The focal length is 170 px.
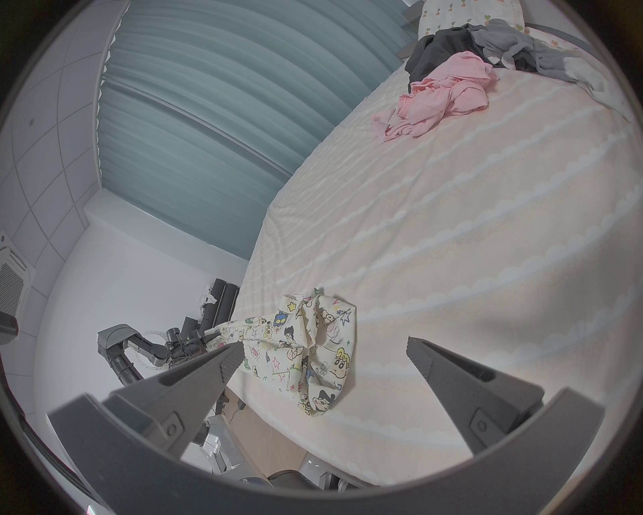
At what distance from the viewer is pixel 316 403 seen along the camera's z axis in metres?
0.223

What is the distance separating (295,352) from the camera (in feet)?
0.991

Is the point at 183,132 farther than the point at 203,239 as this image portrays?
No

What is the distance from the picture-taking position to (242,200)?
5.682 ft

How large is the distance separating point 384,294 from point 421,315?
65 millimetres

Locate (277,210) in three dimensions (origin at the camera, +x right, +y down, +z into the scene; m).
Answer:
(-0.294, -0.320, 1.139)

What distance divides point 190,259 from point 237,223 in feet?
2.969

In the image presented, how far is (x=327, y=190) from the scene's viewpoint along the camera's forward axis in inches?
23.43

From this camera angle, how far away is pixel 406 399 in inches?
5.95

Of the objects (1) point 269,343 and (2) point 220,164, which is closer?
(1) point 269,343

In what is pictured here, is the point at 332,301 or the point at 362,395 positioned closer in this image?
the point at 362,395

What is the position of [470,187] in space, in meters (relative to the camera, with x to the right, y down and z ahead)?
(0.208, -0.098, 0.185)

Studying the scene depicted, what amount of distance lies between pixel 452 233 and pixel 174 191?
2.457 meters

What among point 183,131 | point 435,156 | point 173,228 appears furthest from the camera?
point 173,228

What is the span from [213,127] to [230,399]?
9.501ft

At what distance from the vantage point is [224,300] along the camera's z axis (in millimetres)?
2176

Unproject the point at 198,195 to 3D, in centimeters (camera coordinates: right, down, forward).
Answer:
(-139.3, -70.8, 164.7)

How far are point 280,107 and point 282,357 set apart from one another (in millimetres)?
1545

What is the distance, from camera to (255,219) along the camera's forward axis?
1.954 metres

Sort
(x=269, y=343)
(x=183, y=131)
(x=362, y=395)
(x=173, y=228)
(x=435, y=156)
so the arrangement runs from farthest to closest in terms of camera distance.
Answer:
(x=173, y=228) > (x=183, y=131) > (x=269, y=343) > (x=435, y=156) > (x=362, y=395)

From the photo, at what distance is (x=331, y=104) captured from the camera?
1029mm

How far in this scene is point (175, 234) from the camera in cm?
200.9

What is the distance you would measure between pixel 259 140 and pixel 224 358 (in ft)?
5.396
